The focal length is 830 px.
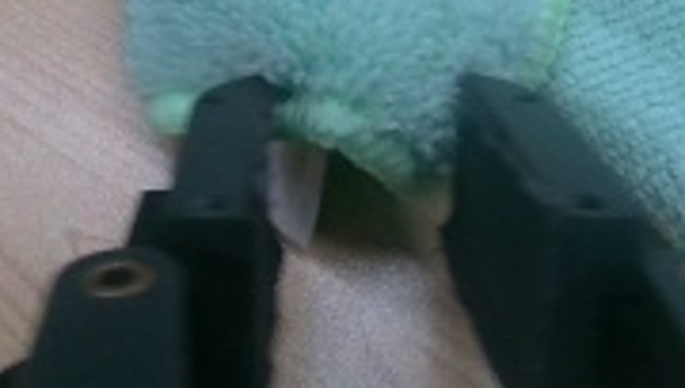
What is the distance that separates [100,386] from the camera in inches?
2.30

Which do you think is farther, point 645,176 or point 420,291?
point 420,291

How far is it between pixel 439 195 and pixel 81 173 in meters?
0.056

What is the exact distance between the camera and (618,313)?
0.077 meters

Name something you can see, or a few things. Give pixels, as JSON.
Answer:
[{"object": "small white tag", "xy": [302, 192]}]

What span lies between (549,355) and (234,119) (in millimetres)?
39

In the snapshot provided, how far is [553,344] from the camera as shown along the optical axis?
7.7 centimetres

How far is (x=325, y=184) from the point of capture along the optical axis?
122mm

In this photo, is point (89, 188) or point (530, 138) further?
point (89, 188)

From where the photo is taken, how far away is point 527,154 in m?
0.082

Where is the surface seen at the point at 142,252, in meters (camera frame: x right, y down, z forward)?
(-0.018, 0.005, 0.073)

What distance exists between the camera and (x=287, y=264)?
0.125 metres

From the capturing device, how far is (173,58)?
0.107 m

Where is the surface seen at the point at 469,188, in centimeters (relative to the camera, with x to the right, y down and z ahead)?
(1.4, -0.1, 9.2)

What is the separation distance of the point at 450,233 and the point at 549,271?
0.035 meters

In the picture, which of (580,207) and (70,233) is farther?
(70,233)

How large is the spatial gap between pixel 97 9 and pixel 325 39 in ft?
0.204

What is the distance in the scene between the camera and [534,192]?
0.076 meters
